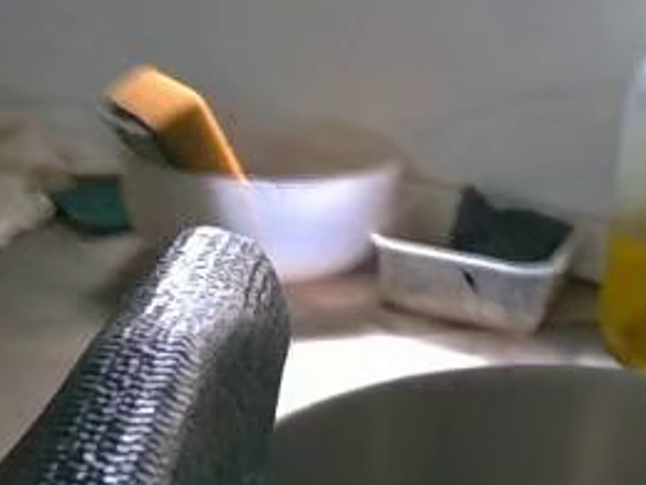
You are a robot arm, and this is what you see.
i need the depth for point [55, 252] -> Roughly 502 mm
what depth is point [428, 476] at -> Roughly 393 mm
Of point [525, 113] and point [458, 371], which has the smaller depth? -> Point [458, 371]
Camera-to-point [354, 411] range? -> Roughly 376 mm
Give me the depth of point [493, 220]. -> Roughly 468 mm
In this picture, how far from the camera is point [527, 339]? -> Roughly 419 mm
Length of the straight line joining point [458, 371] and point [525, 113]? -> Roughly 144 mm
